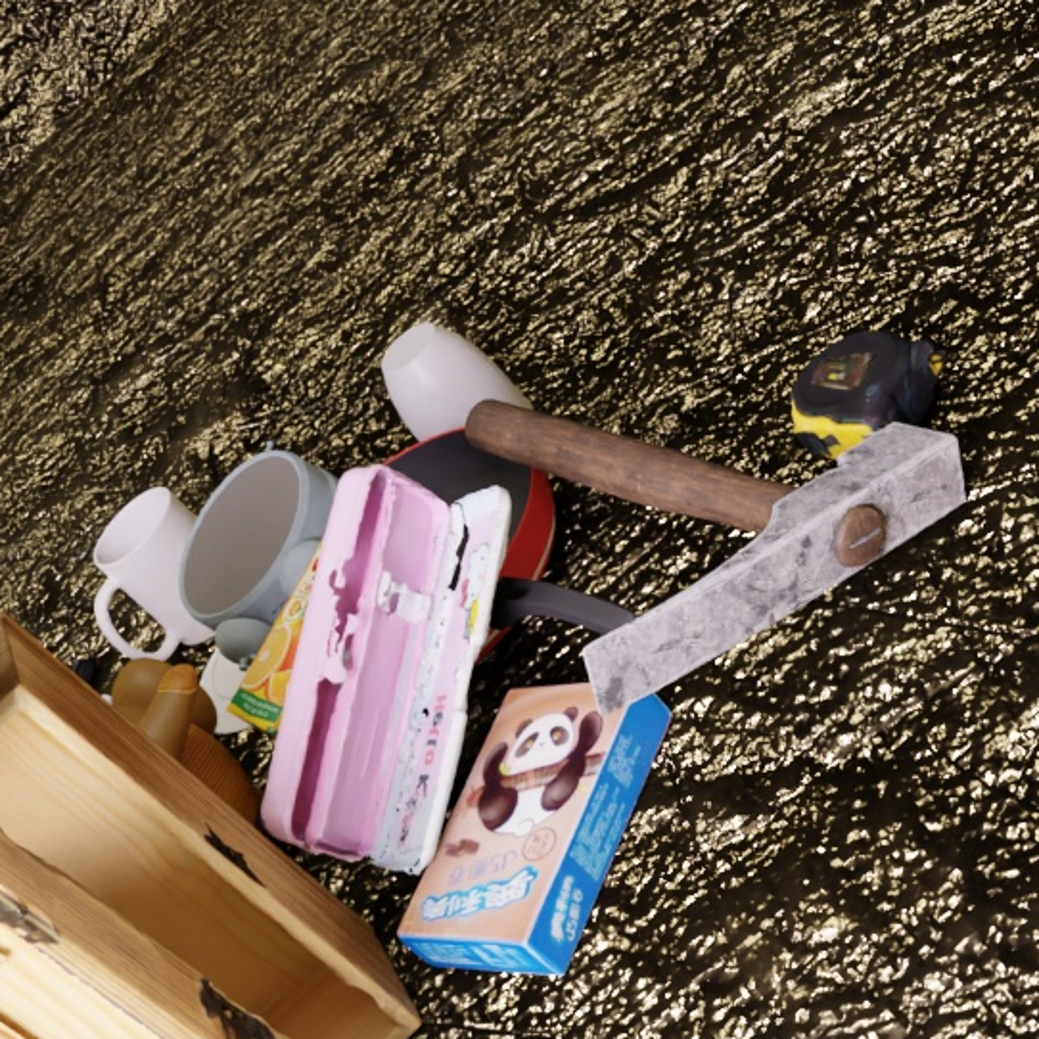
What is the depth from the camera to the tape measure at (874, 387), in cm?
89.7
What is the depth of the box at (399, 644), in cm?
89.2
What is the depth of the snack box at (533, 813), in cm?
85.6
